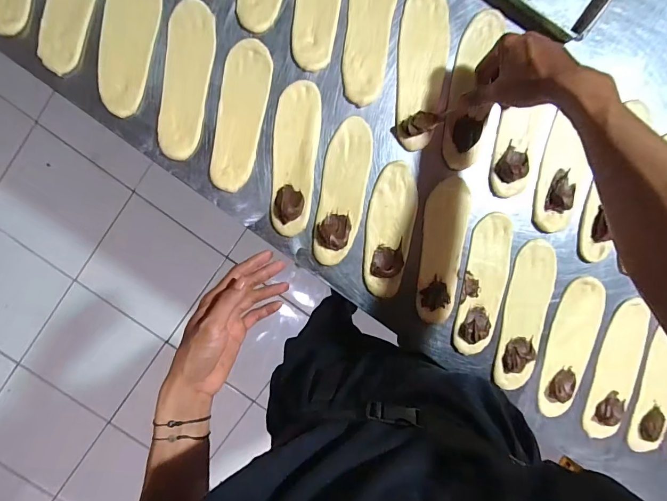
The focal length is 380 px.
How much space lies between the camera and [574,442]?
588mm

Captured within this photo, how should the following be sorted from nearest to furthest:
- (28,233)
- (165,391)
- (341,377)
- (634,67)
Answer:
(165,391) → (341,377) → (634,67) → (28,233)

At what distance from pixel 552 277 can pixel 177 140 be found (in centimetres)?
57.3

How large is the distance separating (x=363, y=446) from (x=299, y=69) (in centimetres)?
46.7

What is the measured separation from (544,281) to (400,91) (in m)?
0.342

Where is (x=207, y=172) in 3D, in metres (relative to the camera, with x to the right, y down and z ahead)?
(-0.180, -0.112, 0.537)

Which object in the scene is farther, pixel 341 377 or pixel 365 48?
pixel 365 48

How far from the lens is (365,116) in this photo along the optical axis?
52.8 centimetres

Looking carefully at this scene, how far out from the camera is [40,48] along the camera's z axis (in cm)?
51.2

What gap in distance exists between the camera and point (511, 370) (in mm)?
561

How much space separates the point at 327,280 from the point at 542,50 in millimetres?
381

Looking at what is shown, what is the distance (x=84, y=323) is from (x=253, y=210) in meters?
1.359

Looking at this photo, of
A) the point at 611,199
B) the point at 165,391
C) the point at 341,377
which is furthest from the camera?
the point at 341,377

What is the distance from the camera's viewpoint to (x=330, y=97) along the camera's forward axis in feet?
1.719

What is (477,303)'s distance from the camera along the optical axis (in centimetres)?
55.6

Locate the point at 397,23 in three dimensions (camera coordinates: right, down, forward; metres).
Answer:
(0.087, -0.309, 0.511)

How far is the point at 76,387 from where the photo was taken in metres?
1.592

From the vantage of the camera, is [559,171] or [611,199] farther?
[559,171]

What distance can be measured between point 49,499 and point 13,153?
4.693 ft

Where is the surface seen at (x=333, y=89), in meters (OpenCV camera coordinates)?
(0.000, -0.223, 0.522)

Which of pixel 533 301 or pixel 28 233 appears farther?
pixel 28 233

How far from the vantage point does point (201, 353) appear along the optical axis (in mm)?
386

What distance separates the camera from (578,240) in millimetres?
541
